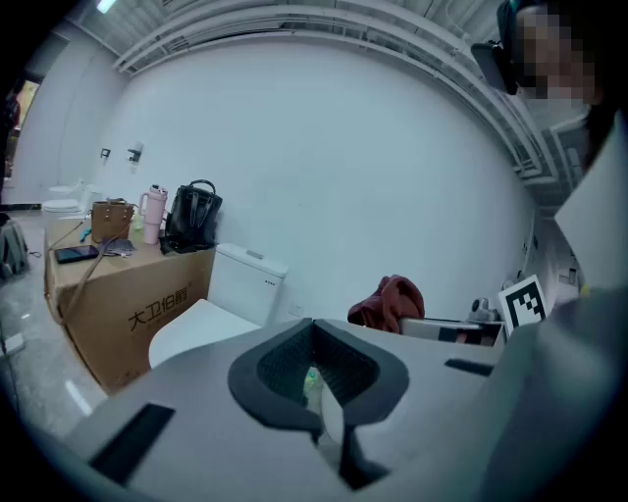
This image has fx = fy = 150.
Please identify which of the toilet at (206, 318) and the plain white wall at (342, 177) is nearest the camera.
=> Looks like the toilet.
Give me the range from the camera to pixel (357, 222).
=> It's roughly 32.2 in from the lens.
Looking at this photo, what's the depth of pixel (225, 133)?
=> 30.0 in.
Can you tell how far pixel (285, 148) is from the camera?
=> Approximately 30.6 in.
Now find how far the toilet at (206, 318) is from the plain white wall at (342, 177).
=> approx 39.3 in
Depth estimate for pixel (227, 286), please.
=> 25.7 in or so.
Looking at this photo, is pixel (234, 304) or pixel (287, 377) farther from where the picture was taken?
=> Farther: pixel (234, 304)
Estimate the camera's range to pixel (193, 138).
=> Somewhere near 29.9 in.
